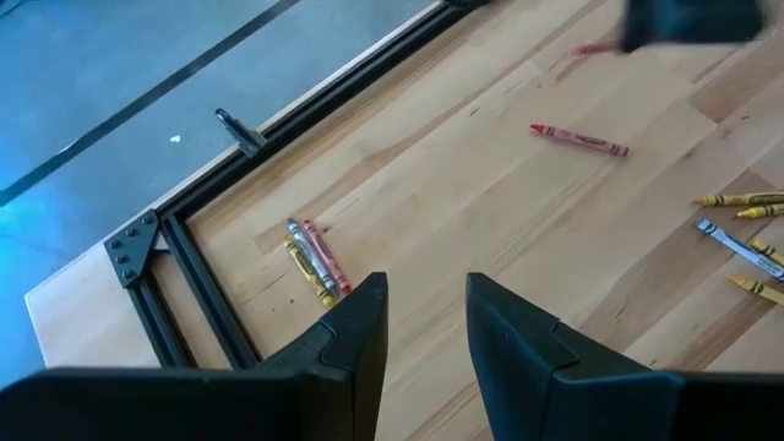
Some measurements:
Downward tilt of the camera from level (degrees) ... 67
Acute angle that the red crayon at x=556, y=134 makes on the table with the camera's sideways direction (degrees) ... 23
